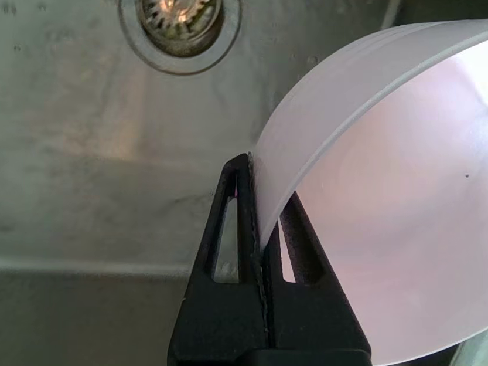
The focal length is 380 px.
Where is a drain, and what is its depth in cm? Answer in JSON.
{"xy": [180, 3], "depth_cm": 34.9}
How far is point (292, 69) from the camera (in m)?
0.410
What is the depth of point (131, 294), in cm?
36.9
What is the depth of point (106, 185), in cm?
36.7
